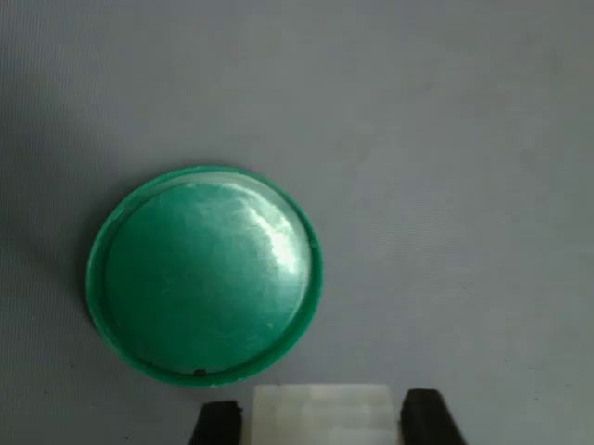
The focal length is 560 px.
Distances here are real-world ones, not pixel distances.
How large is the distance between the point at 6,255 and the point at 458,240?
18.1cm

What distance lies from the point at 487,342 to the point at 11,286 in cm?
20.3

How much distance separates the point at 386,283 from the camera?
0.801 feet

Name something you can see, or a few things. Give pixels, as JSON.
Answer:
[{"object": "white terminal", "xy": [322, 408]}]

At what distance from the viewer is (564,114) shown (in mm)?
247

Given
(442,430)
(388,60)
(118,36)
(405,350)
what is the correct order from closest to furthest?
(442,430) → (118,36) → (388,60) → (405,350)

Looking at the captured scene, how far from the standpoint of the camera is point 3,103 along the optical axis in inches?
7.68

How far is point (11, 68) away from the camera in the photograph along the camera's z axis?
19.3 cm

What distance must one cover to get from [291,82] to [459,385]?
0.521 feet

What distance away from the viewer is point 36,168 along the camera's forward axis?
0.202m

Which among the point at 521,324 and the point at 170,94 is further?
the point at 521,324

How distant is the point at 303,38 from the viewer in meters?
0.213

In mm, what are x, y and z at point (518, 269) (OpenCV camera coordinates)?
(100, 21, 258)

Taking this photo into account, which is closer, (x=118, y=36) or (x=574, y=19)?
(x=118, y=36)

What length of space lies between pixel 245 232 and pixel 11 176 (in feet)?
0.279

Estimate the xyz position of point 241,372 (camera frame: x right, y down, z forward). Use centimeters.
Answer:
(-2.3, 6.1, 23.1)

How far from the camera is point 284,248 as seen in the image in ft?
0.738

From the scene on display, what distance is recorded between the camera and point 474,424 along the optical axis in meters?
0.272
